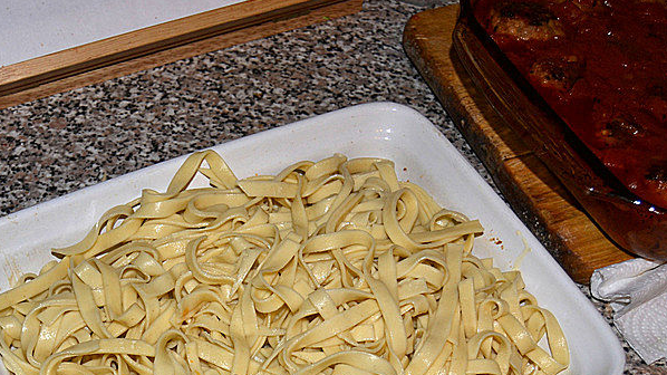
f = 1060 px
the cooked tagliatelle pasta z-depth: 61.2 centimetres
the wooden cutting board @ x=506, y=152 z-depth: 69.7 centimetres
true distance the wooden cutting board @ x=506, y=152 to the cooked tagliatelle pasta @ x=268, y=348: 22.1 centimetres
